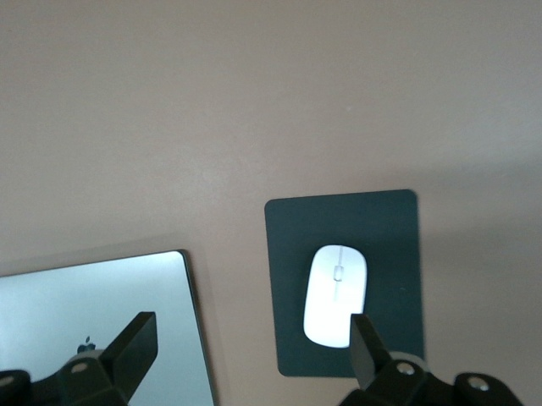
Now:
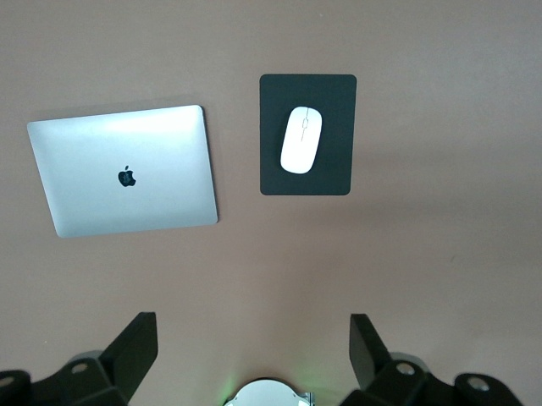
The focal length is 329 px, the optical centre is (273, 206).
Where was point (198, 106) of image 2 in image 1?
[179, 253]
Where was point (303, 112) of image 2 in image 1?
[334, 256]
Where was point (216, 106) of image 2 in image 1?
[205, 248]
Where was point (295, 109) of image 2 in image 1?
[321, 250]
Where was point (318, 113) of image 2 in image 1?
[359, 254]
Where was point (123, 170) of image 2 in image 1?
[83, 343]
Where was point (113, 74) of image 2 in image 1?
[69, 214]
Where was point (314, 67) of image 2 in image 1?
[346, 183]
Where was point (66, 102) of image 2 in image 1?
[14, 254]
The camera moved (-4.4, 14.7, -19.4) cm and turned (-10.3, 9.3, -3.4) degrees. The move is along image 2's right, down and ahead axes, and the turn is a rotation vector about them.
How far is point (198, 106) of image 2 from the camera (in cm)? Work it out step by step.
Match in image 1: (179, 253)
Lens distortion: small
With the camera's turn undone = (179, 253) rotated by (10.3, -9.3, 3.4) degrees = (118, 187)
Disparity in y = 187 - 106 = 81 px
Pixels from centre = 187 - 206 = -19 px
Depth = (focal length * move down - pixels from centre * move ahead) / disparity = (329 * 14.7 - (-19) * (-19.4)) / 81 = (4836.3 - 368.6) / 81 = 4467.7 / 81 = 55.2 cm
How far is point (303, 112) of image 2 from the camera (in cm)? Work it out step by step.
Match in image 1: (334, 256)
Lens distortion: small
With the camera's turn undone = (334, 256) rotated by (10.3, -9.3, 3.4) degrees = (278, 198)
Disparity in y = 198 - 112 = 86 px
Pixels from centre = 198 - 206 = -8 px
Depth = (focal length * move down - pixels from centre * move ahead) / disparity = (329 * 14.7 - (-8) * (-19.4)) / 86 = (4836.3 - 155.2) / 86 = 4681.1 / 86 = 54.4 cm
